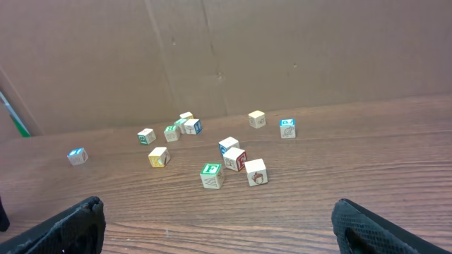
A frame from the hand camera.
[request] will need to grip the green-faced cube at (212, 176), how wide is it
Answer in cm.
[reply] 3.9
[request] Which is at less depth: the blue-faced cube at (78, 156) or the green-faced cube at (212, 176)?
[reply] green-faced cube
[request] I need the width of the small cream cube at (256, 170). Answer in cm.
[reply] 2.9
